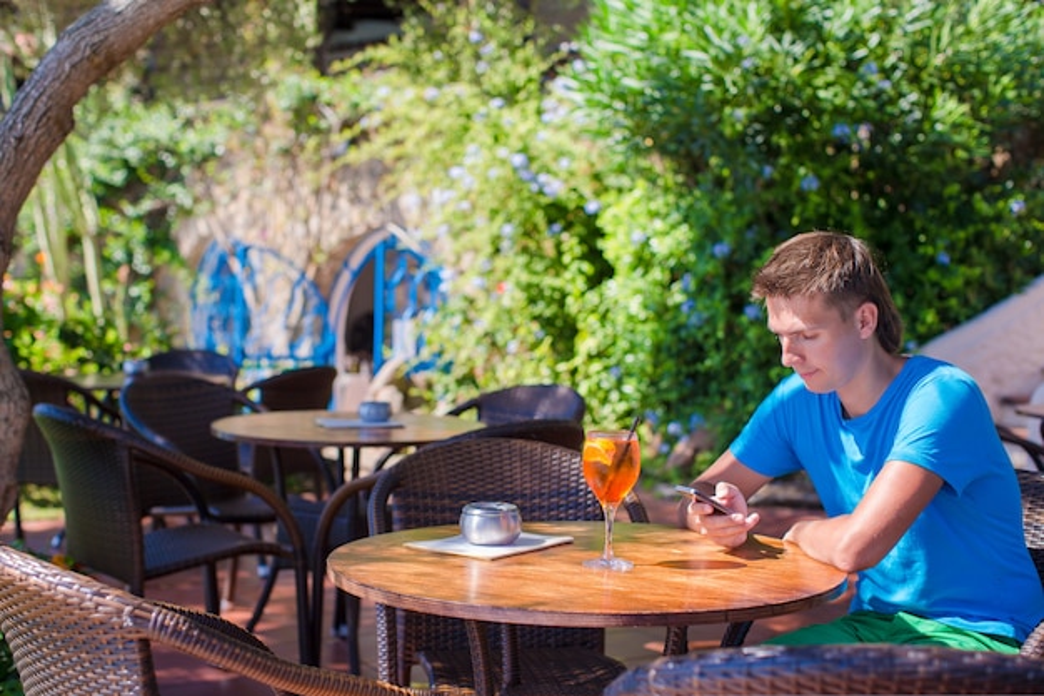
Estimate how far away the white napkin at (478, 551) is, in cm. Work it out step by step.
Edge pixels: (407, 547), (572, 539)
Actual size: about 26.6 cm
Size in pixels = sqrt((572 - 407)^2 + (547 - 539)^2) = 165 px
Focal length: about 1300 px
Distance from the camera = focal length * actual size / size in pixels = 1300 * 26.6 / 165 = 209.6 cm
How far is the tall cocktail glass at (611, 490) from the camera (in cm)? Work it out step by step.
Edge pixels: (611, 433), (611, 570)
Actual size: about 21.0 cm
Size in pixels = 570 - 433 = 137 px
Distance from the camera = focal length * actual size / size in pixels = 1300 * 21.0 / 137 = 199.3 cm
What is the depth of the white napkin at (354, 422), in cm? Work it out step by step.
Edge pixels: (316, 422), (401, 423)
Actual size: about 26.6 cm
Size in pixels = sqrt((401 - 316)^2 + (423 - 422)^2) = 85 px
Distance from the camera = focal length * actual size / size in pixels = 1300 * 26.6 / 85 = 406.8 cm
